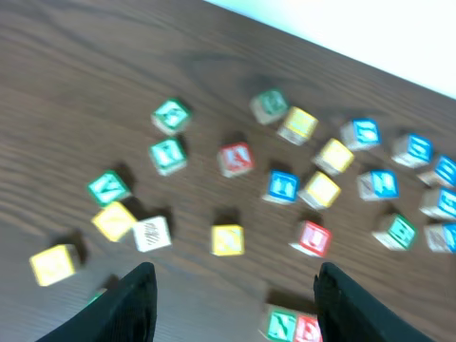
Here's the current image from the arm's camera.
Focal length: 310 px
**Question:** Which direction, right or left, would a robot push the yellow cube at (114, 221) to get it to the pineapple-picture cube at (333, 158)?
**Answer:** right

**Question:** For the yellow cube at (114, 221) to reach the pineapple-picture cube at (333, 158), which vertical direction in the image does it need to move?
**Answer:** up

